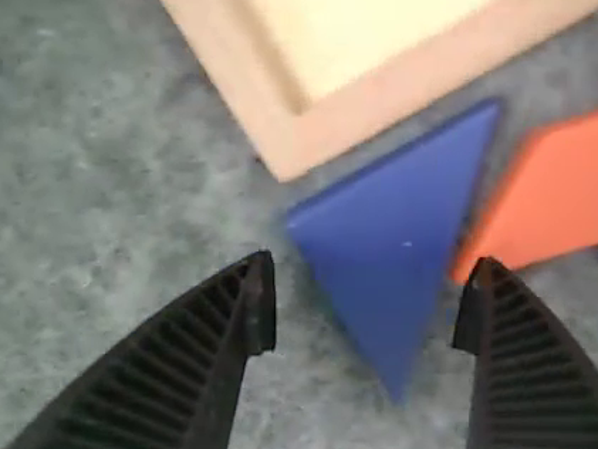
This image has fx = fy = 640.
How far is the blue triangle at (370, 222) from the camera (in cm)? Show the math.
True size ≈ 3.2 cm
Edge pixels: (306, 199), (453, 252)
Size in pixels = sqrt((453 - 306)^2 + (252 - 199)^2) = 156 px
Depth = focal length * true size / size in pixels = 640 * 3.2 / 156 = 13.1 cm
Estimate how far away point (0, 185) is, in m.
0.129
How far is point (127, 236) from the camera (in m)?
0.133
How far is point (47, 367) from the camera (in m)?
0.140
